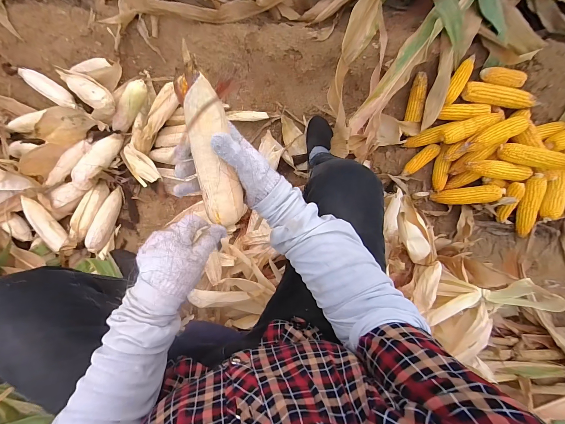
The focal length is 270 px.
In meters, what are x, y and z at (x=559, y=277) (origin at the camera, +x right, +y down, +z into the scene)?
(0.928, 0.218, 0.909)

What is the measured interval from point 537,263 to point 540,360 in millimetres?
315

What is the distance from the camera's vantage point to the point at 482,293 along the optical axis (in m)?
0.58

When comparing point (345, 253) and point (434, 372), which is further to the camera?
point (345, 253)

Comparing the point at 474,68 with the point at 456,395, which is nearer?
the point at 456,395

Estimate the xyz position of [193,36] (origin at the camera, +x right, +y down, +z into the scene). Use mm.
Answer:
(-266, -525, 812)

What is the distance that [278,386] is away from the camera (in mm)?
283

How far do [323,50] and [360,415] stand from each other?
2.972 feet

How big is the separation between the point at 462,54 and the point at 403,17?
0.711 ft

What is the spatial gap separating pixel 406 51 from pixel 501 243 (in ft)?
2.32

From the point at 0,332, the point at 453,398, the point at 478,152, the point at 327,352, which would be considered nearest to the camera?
the point at 453,398

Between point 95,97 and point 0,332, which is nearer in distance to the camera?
point 0,332

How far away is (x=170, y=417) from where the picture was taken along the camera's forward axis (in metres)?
0.27

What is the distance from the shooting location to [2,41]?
81.4 cm

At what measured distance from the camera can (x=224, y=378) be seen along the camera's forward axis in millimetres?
315

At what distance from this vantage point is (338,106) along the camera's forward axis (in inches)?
30.01

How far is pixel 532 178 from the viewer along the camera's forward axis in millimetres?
857

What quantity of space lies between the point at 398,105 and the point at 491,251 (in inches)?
23.10

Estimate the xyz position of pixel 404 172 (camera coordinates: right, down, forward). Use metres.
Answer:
(0.411, -0.132, 0.911)

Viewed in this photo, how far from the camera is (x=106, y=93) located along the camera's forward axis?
77.1 centimetres

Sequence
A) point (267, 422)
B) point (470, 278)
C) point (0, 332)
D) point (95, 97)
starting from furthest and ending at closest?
point (95, 97), point (470, 278), point (0, 332), point (267, 422)

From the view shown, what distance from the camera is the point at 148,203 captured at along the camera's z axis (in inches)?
35.22

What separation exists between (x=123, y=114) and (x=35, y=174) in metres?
0.30
